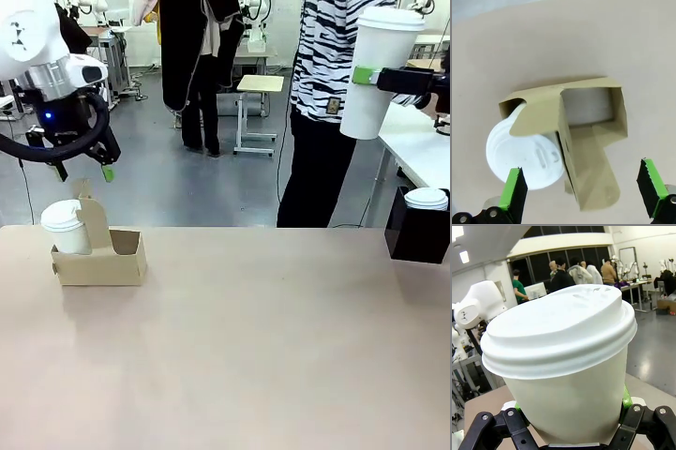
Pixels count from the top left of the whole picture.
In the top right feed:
1. Is it point <629, 65> or point <645, 177> that's farther from the camera?
a) point <645, 177> b) point <629, 65>
b
2. Of point <480, 142> and point <621, 17>, which sits deeper in the scene?
a) point <480, 142> b) point <621, 17>
a
3. What distance is the carrier at <587, 123> from the camera at?
a) 0.174 m b) 0.375 m c) 0.256 m d) 0.549 m
b
4. Give me the depth of point <557, 50>.
a) 0.519 m b) 0.342 m
b
5. Distance from the carrier at <587, 123> to point <621, 17>?
a) 0.136 m b) 0.210 m
b
